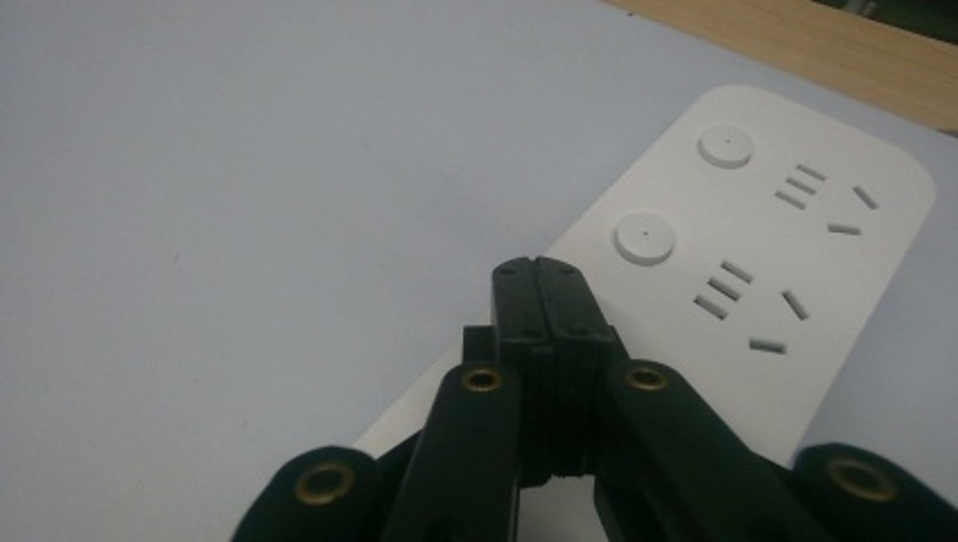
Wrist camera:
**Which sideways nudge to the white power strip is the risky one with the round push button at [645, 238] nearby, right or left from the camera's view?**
left

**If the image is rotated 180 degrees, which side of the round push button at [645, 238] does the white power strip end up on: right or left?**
left

